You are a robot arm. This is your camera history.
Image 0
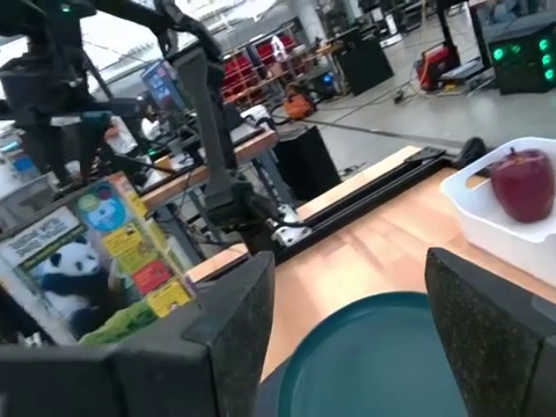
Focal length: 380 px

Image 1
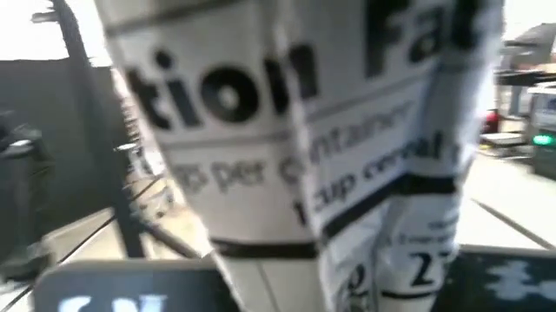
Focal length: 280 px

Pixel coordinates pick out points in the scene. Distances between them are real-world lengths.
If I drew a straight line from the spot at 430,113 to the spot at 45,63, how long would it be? 3972 mm
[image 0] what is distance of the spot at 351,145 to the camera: 3994 mm
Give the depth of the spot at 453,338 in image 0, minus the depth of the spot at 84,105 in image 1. -442 mm
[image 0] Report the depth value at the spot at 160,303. 560 mm
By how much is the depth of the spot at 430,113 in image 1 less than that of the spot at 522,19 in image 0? 2958 mm
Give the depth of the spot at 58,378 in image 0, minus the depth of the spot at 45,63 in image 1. -2947 mm
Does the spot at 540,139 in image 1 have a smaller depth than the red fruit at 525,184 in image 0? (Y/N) N
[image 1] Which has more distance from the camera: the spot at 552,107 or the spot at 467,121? The spot at 552,107
